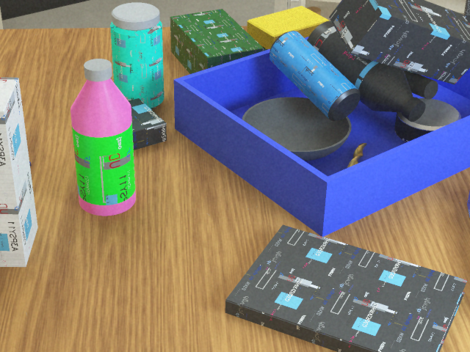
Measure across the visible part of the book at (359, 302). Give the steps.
Physical size ~ 21.1 cm
Endpoints: (249, 270), (448, 329)
Apparent size = sqrt((448 - 249)**2 + (329 - 270)**2) = 208 px
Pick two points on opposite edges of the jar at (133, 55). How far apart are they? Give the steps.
Physical size ~ 6.8 cm
Endpoints: (112, 56), (162, 55)
Apparent size = sqrt((162 - 112)**2 + (56 - 55)**2) = 50 px
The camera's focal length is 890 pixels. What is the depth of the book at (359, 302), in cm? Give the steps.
Distance from the camera = focal length * physical size / apparent size = 890 * 21.1 / 208 = 90.3 cm
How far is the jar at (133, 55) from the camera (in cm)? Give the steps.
Distance from the camera = focal length * physical size / apparent size = 890 * 6.8 / 50 = 121.0 cm
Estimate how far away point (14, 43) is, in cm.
143.1
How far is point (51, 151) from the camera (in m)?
1.161
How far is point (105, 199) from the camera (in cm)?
103.2
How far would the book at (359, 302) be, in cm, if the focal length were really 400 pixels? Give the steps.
Distance from the camera = focal length * physical size / apparent size = 400 * 21.1 / 208 = 40.6 cm
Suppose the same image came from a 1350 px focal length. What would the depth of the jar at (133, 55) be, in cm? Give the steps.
Distance from the camera = focal length * physical size / apparent size = 1350 * 6.8 / 50 = 183.6 cm
